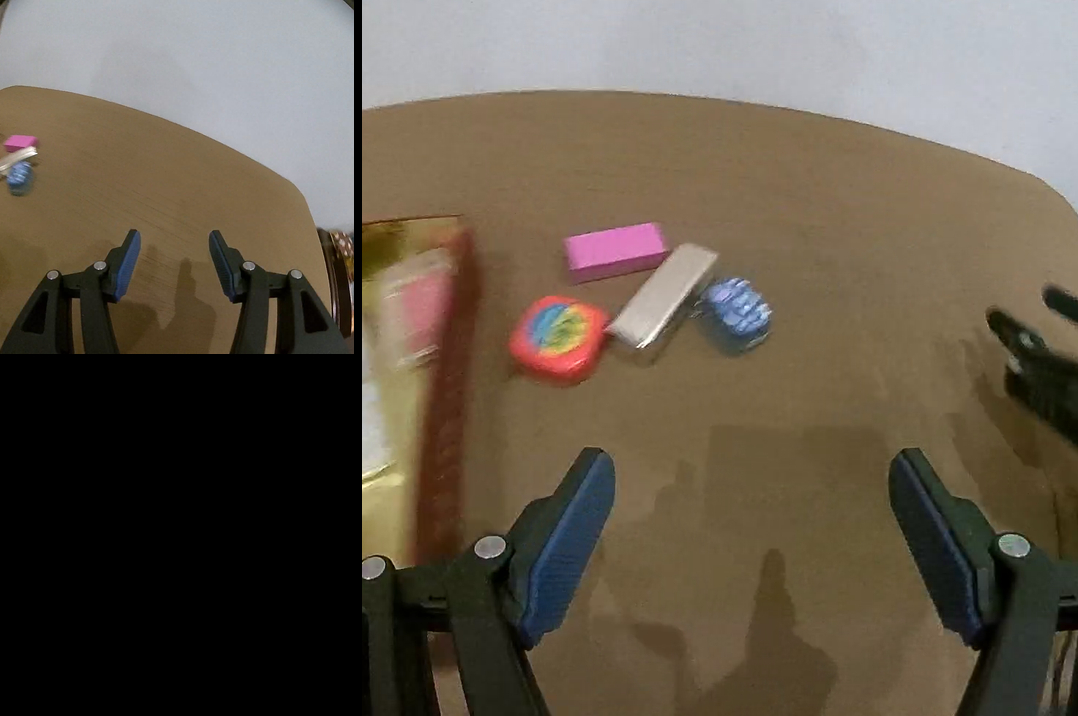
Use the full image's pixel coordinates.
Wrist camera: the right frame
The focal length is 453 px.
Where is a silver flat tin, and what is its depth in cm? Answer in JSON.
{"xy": [668, 302], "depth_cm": 24.9}
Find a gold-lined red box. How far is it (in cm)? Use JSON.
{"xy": [446, 381], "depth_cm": 18.5}
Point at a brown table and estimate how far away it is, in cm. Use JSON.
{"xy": [829, 249], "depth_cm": 33.4}
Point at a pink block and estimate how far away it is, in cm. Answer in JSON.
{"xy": [614, 251], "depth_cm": 26.6}
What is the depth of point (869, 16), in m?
0.383
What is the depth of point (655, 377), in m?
0.235
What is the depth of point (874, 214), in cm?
38.0
